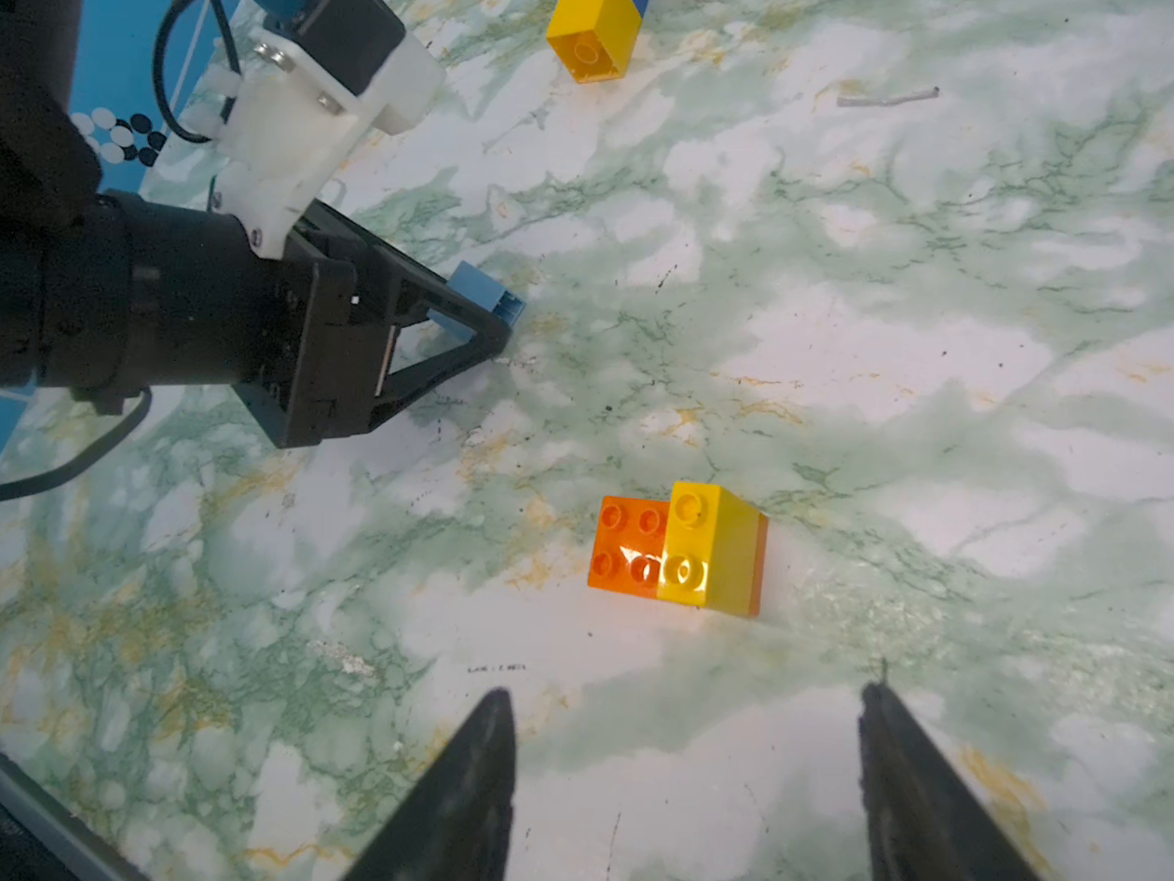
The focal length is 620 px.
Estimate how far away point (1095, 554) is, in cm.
18.0
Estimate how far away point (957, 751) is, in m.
0.176
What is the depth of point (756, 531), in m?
0.209
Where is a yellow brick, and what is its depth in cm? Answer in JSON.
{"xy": [593, 28], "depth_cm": 31.5}
